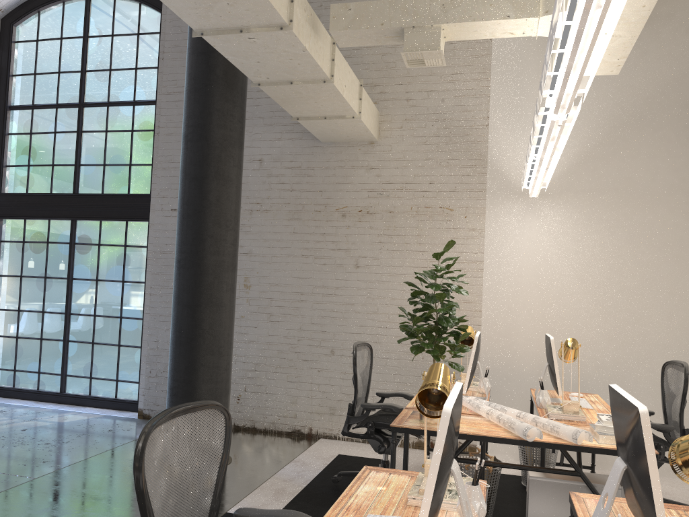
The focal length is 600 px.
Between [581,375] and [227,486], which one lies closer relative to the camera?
[227,486]

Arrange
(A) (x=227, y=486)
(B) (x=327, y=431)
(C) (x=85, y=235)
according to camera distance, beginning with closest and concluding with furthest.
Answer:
(A) (x=227, y=486), (B) (x=327, y=431), (C) (x=85, y=235)

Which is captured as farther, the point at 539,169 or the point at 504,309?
the point at 504,309

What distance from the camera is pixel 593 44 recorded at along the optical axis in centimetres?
211

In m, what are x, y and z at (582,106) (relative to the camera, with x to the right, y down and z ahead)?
(2.20, -1.49, 5.52)

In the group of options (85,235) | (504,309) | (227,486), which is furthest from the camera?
(85,235)

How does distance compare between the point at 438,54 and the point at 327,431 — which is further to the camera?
the point at 327,431

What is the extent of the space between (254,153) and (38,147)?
3056 mm

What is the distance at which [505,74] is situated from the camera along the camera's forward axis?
571 cm

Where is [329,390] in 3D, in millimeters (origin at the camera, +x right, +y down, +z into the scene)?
(-152, 1229, 5994)

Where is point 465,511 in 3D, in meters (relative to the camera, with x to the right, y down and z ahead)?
(0.34, 0.68, 1.67)

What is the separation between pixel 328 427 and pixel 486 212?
2.63 metres

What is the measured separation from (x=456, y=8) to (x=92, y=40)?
5.46 metres

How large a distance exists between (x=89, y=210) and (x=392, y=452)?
208 inches

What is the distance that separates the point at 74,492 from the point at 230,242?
217 centimetres

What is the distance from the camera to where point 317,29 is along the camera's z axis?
3.97 metres

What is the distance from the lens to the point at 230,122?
498 centimetres

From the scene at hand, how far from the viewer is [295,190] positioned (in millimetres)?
6189

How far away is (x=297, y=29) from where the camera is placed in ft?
11.8

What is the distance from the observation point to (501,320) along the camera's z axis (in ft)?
18.4

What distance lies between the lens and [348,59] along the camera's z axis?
6.12 meters

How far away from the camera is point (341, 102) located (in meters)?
4.81

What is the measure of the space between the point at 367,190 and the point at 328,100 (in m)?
1.40
